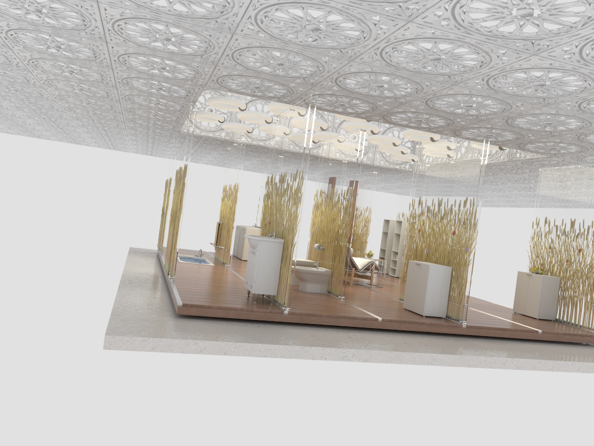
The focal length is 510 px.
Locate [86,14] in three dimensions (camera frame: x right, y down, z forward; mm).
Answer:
(-2020, -2004, 4942)

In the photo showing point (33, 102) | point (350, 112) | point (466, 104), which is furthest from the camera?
point (33, 102)

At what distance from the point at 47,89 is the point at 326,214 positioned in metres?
5.28

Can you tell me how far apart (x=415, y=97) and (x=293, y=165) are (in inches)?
68.1

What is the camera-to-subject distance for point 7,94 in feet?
32.4

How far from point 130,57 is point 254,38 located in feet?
6.67

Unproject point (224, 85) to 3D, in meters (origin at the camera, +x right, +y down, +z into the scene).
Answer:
(-0.99, -1.87, 6.99)

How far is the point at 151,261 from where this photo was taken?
11.1 m

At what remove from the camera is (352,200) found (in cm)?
778

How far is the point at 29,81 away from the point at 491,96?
712cm

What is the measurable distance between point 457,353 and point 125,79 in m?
5.79

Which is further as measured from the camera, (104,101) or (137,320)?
(104,101)

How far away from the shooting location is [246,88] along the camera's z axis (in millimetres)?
7025

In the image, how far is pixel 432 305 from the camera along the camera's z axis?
716cm

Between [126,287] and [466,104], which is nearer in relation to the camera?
[466,104]

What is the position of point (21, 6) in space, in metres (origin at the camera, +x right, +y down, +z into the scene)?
(-2.66, -2.09, 4.98)

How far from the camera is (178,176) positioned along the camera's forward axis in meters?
8.32

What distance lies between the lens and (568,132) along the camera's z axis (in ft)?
23.4

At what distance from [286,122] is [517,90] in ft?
9.63

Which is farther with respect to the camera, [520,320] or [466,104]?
[520,320]

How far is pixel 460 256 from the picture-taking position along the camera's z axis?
7076 millimetres

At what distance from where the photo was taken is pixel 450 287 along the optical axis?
7222 millimetres

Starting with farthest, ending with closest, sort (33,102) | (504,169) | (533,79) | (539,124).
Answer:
(504,169) > (33,102) > (539,124) > (533,79)
